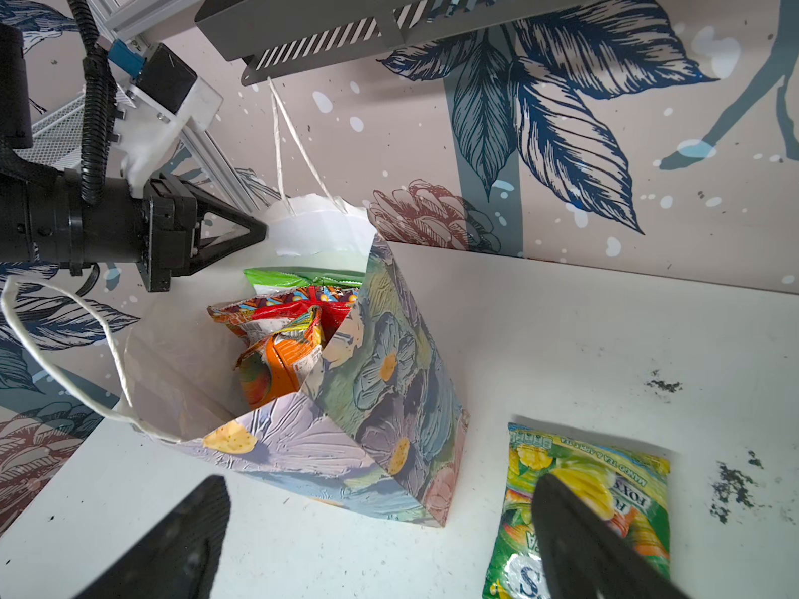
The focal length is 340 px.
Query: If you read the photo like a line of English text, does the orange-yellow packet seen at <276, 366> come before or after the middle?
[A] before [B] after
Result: A
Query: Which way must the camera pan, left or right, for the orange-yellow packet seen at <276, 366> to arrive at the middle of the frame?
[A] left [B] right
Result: A
